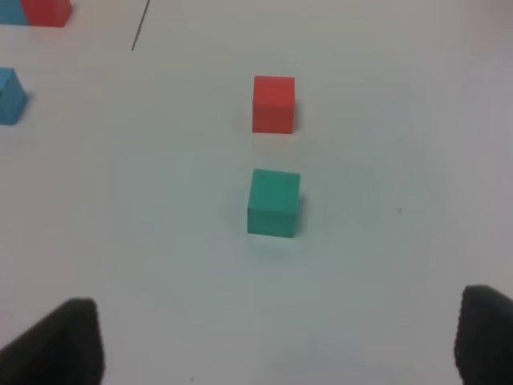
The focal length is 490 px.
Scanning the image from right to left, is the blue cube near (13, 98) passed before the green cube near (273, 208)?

no

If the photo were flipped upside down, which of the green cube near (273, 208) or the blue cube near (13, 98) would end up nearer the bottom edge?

the blue cube

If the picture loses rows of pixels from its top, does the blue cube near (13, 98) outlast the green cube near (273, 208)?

no

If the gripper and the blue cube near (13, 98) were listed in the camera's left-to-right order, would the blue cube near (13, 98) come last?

no

